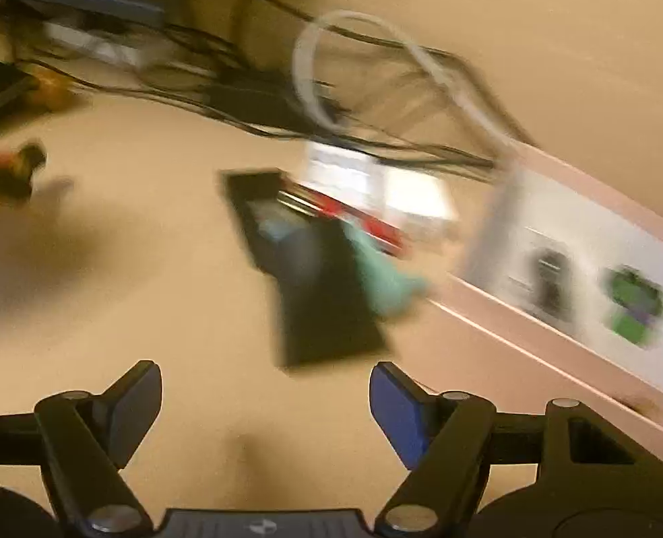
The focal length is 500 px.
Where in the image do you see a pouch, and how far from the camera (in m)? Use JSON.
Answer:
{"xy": [318, 295], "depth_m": 0.244}

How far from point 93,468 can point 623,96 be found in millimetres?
421

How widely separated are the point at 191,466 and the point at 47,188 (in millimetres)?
222

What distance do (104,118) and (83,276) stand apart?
194 millimetres

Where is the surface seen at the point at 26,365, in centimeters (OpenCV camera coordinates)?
(-14.3, 4.8, 20.5)

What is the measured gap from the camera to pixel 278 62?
46.5 centimetres

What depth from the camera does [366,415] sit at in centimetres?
23.3

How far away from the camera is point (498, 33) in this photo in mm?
362

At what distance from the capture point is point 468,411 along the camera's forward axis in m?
0.09

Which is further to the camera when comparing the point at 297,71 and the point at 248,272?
the point at 297,71

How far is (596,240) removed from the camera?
0.35m

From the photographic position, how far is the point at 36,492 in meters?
0.15

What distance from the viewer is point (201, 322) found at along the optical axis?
9.93 inches

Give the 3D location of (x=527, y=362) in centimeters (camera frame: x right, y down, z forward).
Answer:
(8.8, 4.2, 21.1)

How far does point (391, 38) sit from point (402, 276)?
0.24 metres

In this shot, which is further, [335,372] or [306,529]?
[335,372]

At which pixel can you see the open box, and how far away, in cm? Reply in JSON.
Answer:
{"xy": [594, 282], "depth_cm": 34.8}

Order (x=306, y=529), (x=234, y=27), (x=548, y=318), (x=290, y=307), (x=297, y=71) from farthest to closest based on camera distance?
1. (x=234, y=27)
2. (x=297, y=71)
3. (x=548, y=318)
4. (x=290, y=307)
5. (x=306, y=529)

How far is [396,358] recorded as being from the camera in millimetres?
263
